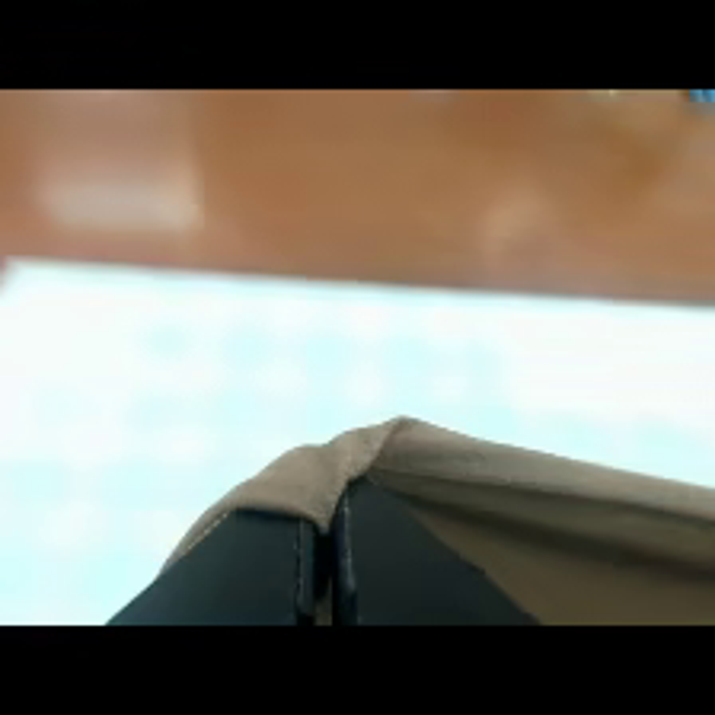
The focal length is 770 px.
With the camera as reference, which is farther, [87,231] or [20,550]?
[87,231]

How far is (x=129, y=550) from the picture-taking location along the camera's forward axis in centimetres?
58.1

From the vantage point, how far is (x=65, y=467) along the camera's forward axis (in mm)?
613

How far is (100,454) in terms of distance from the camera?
62.3 centimetres

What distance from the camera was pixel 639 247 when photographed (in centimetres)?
81.0

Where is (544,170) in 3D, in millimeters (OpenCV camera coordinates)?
(230, -218, 837)

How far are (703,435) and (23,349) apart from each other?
0.613 meters

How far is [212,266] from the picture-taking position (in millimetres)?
739

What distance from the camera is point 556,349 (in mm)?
738

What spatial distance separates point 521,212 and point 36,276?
492mm

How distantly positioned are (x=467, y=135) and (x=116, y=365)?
1.490 feet

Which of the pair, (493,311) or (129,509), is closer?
(129,509)

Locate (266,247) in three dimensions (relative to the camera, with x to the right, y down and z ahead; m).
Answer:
(-0.066, -0.121, 0.757)

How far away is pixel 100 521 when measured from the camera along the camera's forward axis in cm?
59.2

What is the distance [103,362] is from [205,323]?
0.317 feet

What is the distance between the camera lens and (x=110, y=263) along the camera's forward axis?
0.727 m

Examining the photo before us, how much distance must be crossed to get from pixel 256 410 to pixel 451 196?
12.90 inches

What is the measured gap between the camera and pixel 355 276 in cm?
75.0

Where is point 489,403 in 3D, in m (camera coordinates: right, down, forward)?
(0.142, 0.031, 0.697)

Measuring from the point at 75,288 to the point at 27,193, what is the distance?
128 millimetres

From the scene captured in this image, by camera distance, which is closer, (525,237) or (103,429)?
(103,429)
